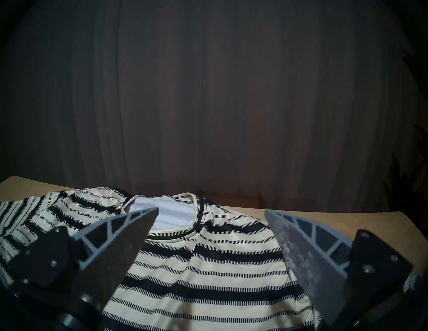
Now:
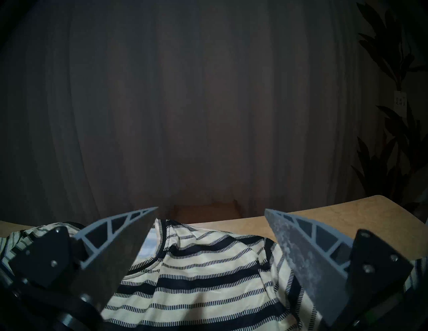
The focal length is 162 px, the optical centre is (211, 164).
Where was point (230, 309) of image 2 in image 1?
[255, 283]
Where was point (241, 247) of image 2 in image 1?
[269, 234]
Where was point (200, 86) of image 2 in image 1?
[243, 77]
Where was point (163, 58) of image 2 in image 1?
[210, 47]
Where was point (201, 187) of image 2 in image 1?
[229, 177]
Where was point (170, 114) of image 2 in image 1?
[210, 103]
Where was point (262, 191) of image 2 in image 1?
[288, 191]
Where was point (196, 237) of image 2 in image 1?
[229, 218]
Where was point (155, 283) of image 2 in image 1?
[191, 250]
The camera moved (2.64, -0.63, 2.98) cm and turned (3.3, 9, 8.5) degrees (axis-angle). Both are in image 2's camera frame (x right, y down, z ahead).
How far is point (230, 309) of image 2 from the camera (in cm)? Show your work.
Match in image 1: (255, 283)
Lens distortion: too large to triangulate
Depth by eye ≈ 15.0 cm
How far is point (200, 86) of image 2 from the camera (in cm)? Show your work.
Match in image 1: (243, 77)
Lens distortion: small
Corrected for the turn = (243, 77) rotated by (-3.3, -9, -8.5) degrees = (205, 88)
Disparity in x = 205 - 200 = 5 px, too small to triangulate
Depth by eye ≈ 77.0 cm
